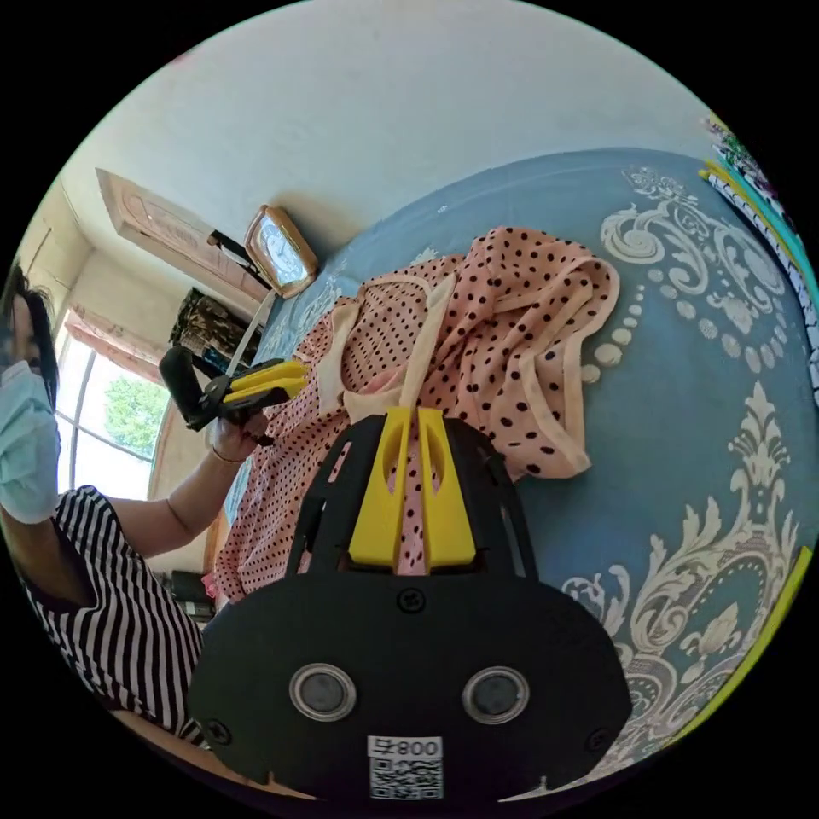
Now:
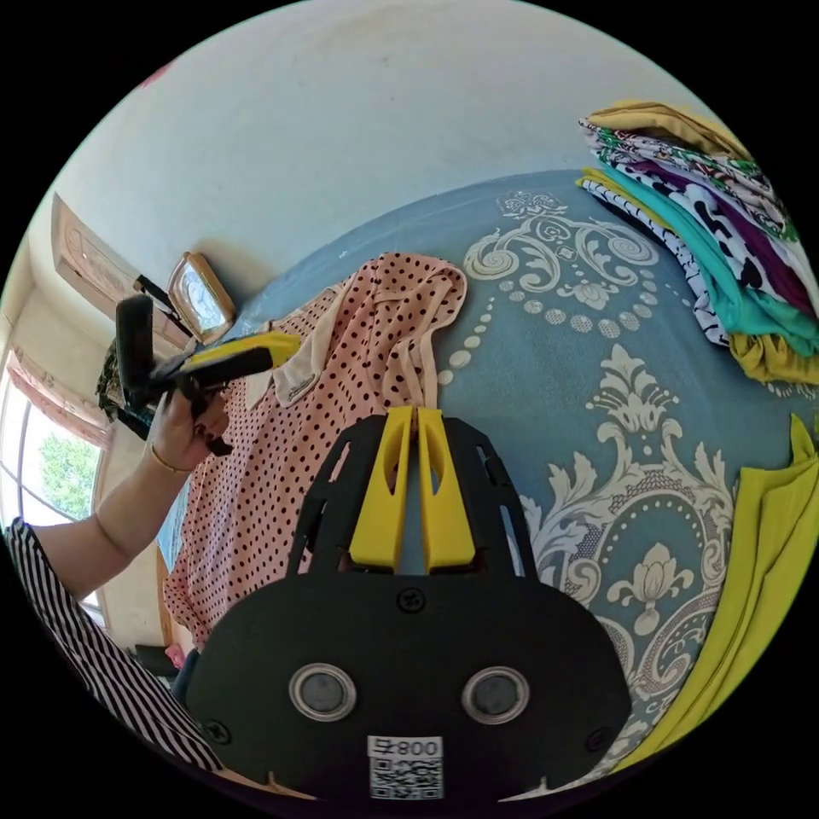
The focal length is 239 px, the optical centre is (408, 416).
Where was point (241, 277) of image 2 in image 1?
[325, 230]
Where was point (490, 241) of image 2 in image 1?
[628, 216]
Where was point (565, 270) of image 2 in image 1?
[712, 275]
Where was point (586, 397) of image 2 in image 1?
[729, 436]
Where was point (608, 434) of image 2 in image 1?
[738, 483]
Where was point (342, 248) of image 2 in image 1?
[443, 202]
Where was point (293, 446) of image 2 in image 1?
hidden
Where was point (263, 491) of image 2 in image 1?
hidden
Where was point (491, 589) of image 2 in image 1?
on the gripper
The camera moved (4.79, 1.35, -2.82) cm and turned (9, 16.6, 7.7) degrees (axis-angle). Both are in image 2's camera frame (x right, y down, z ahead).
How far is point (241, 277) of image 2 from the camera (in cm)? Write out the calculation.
In image 1: (325, 230)
Lens distortion: too large to triangulate
Depth ≈ 63.0 cm
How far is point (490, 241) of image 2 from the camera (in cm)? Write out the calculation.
In image 1: (628, 216)
Lens distortion: too large to triangulate
Depth ≈ 24.8 cm
